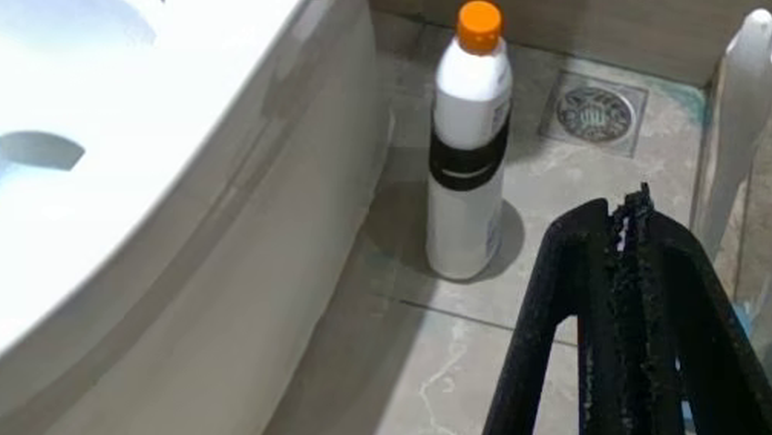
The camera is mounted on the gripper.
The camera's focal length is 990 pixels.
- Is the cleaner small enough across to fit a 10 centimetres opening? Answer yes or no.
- yes
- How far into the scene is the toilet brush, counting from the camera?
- about 49.4 centimetres
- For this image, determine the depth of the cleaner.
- about 76.8 centimetres
